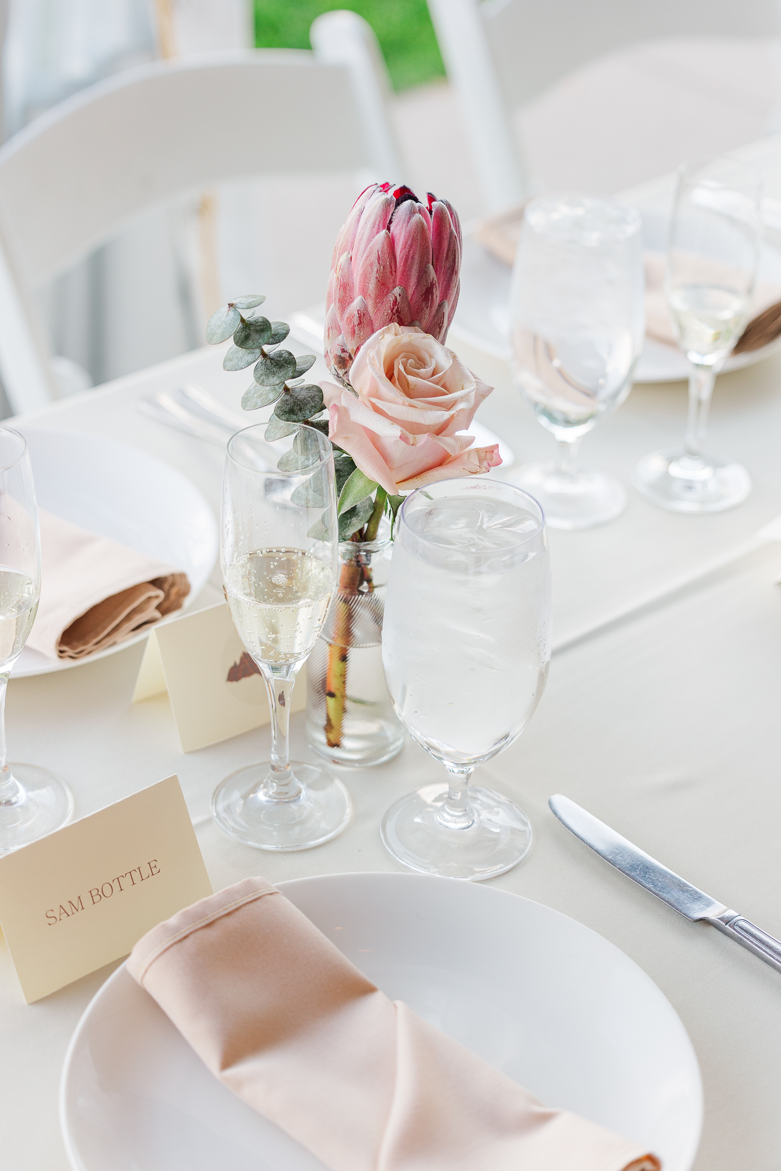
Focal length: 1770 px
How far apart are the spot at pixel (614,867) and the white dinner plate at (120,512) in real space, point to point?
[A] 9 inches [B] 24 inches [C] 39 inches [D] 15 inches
D
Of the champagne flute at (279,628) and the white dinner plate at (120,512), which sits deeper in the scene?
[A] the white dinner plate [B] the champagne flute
A
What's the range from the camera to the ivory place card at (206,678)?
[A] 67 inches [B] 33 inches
B
